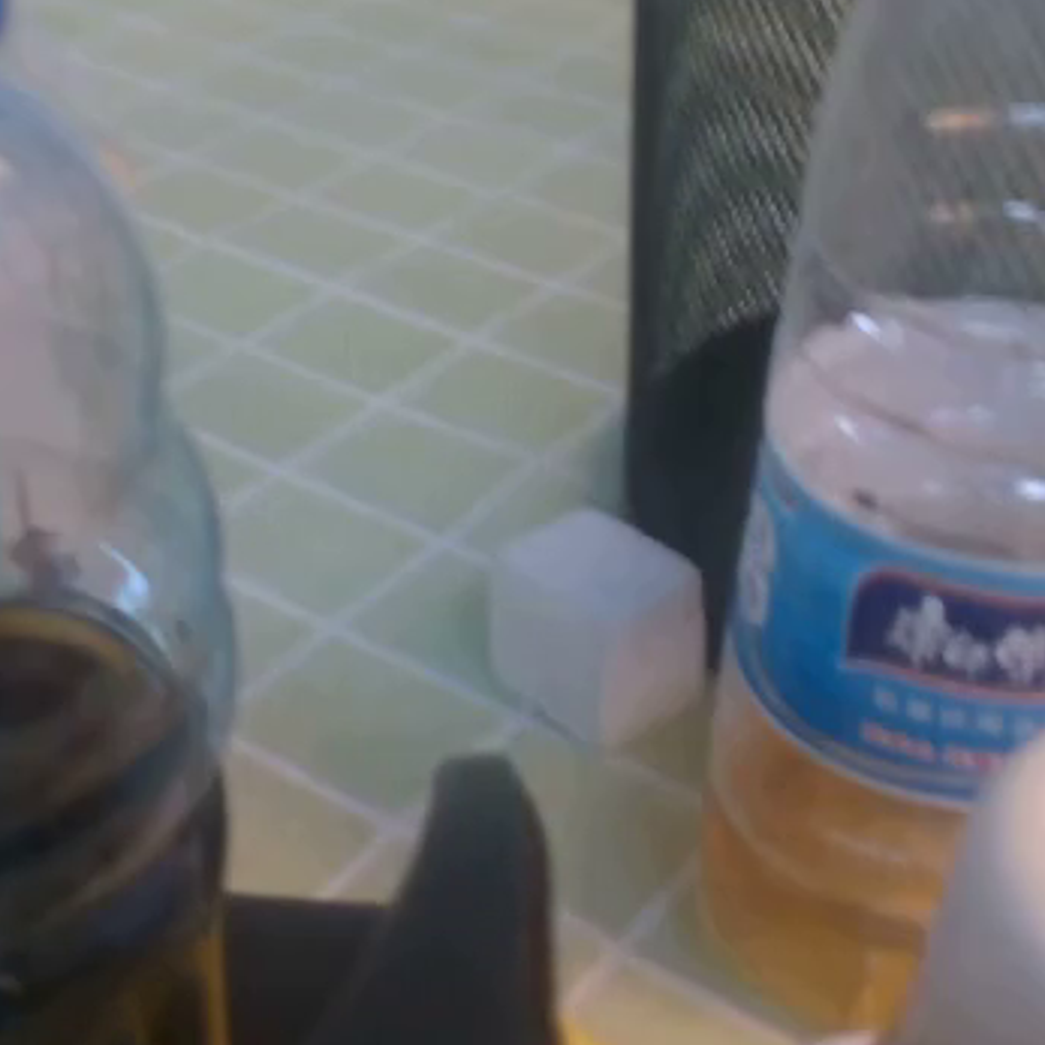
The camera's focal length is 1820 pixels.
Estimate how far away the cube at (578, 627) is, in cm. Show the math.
True span ≈ 4.9 cm
Opposite edges: (492, 627), (703, 627)
Span in pixels = 703 - 492 = 211 px
Distance = focal length * true span / span in pixels = 1820 * 4.9 / 211 = 42.3 cm
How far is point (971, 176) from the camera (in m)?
0.23
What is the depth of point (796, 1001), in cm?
33.6
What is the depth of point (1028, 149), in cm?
22.9
